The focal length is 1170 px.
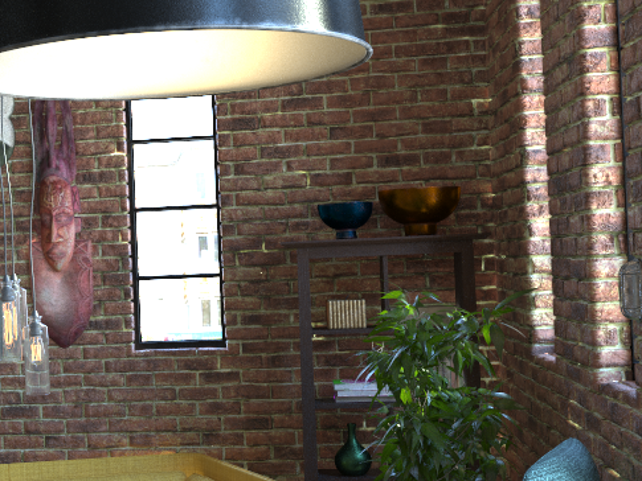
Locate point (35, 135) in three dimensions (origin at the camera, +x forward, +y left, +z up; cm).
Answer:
(506, 126, 47)

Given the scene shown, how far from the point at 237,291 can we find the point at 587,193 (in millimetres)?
1965

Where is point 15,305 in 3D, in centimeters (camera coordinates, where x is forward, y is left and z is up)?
(350, 93, -20)

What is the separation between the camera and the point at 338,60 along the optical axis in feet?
5.23

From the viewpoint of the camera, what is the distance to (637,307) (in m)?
2.96

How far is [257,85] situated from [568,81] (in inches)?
86.8

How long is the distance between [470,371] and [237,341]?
1001 millimetres

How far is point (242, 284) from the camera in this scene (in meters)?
5.13

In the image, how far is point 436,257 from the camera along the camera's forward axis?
516cm

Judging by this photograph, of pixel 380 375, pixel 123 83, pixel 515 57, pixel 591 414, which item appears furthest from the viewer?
pixel 515 57

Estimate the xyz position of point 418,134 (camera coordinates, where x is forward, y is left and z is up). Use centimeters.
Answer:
(516, -40, 45)

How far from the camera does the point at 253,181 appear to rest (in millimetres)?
5137

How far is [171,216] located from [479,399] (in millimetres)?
1857

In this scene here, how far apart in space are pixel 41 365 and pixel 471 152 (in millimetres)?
2296

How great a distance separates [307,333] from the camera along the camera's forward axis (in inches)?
189

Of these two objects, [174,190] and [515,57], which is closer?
[515,57]

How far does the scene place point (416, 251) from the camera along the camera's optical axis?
4.81m

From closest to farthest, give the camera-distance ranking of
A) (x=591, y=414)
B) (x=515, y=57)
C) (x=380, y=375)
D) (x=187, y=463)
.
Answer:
(x=591, y=414) → (x=380, y=375) → (x=515, y=57) → (x=187, y=463)

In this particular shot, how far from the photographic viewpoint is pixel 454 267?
16.5ft

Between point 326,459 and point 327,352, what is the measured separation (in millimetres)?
465

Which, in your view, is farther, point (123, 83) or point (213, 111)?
point (213, 111)

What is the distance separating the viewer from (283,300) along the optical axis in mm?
5136

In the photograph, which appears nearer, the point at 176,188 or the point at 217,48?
the point at 217,48
